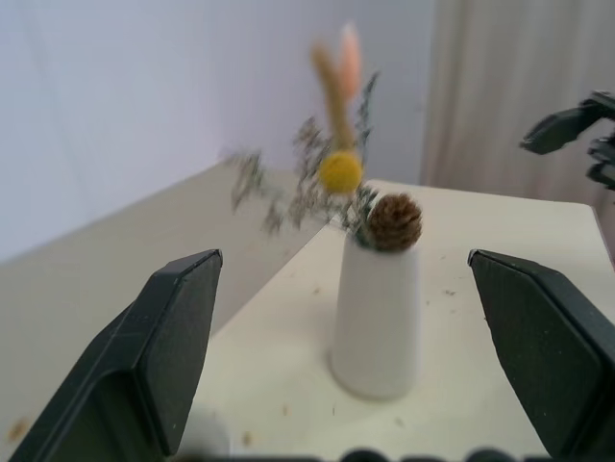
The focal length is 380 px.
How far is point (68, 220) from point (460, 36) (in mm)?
1129

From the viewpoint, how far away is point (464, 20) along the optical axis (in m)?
1.087

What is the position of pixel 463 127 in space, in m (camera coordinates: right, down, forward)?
(0.513, -0.348, 1.249)

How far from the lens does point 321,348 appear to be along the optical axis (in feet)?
1.229

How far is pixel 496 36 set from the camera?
1073mm

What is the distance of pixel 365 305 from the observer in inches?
11.36

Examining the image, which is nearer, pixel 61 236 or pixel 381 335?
pixel 381 335

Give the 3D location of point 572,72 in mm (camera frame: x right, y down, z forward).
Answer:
(730, -444, 1037)

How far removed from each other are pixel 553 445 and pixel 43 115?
0.703 m

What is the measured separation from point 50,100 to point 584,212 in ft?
2.844

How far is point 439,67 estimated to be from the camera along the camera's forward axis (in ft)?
3.878

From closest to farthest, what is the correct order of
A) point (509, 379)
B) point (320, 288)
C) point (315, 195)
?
point (509, 379), point (315, 195), point (320, 288)

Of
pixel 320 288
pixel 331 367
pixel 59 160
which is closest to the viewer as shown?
pixel 331 367

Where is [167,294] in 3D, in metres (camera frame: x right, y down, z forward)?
(-0.027, 0.012, 0.073)

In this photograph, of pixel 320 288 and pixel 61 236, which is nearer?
pixel 320 288

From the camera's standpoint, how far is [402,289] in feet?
0.934

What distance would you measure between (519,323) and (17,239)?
690 millimetres

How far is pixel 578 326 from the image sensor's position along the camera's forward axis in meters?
0.065

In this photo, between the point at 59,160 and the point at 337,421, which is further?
the point at 59,160

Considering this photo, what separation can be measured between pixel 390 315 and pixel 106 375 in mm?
254

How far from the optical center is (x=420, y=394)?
323 mm

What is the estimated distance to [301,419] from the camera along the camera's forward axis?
30.6 centimetres

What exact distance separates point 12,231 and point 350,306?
1.794 feet
